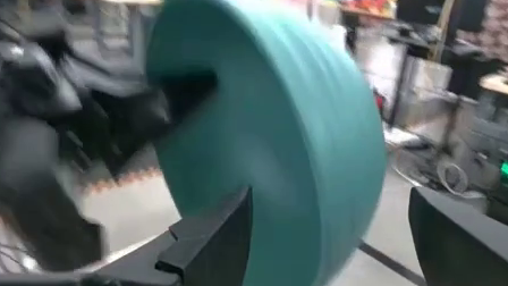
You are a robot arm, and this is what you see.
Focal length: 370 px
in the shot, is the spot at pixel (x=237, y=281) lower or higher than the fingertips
Lower.
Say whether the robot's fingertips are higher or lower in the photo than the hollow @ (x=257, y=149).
Lower.
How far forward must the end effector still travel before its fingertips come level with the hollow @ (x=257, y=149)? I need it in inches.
About 4.7 in.
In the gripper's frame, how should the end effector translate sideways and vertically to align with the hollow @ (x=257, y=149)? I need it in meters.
0.035 m left and 0.031 m down.
